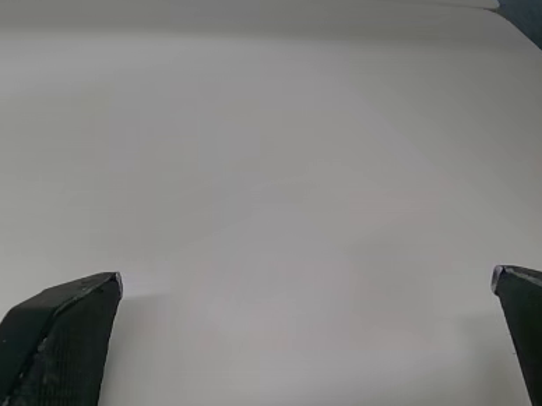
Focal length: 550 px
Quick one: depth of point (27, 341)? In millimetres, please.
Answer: 67 millimetres
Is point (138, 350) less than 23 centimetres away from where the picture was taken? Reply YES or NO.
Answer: YES
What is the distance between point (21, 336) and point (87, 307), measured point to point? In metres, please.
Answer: 0.015 metres
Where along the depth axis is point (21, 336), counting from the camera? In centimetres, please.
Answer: 6.8 centimetres
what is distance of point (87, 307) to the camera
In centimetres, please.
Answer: 8.3 centimetres
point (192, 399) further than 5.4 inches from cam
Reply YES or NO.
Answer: NO
